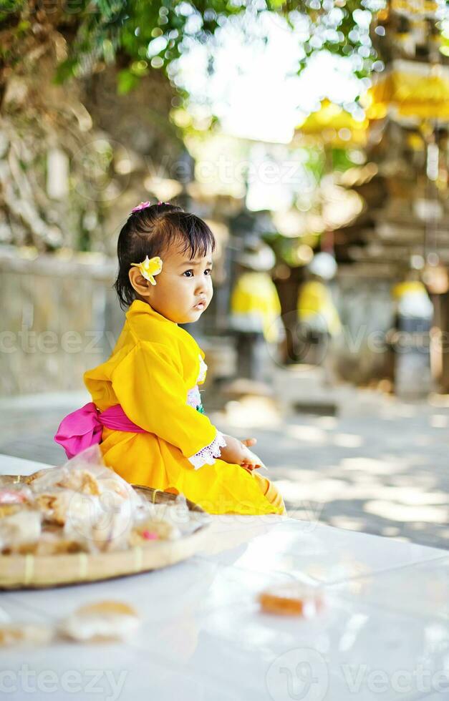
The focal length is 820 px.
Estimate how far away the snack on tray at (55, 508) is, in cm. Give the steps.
Endpoints: (36, 504), (73, 504)
True size ≈ 5.5 cm
Size in the image = 73 - 36 = 37 px
Depth = focal length * true size / size in the image = 820 * 5.5 / 37 = 121.9 cm
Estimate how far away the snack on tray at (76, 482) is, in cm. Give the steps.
Endpoints: (57, 483), (100, 494)
True size ≈ 7.1 cm
Size in the image = sqrt((100 - 57)^2 + (494 - 483)^2) = 44 px
Depth = focal length * true size / size in the image = 820 * 7.1 / 44 = 132.3 cm
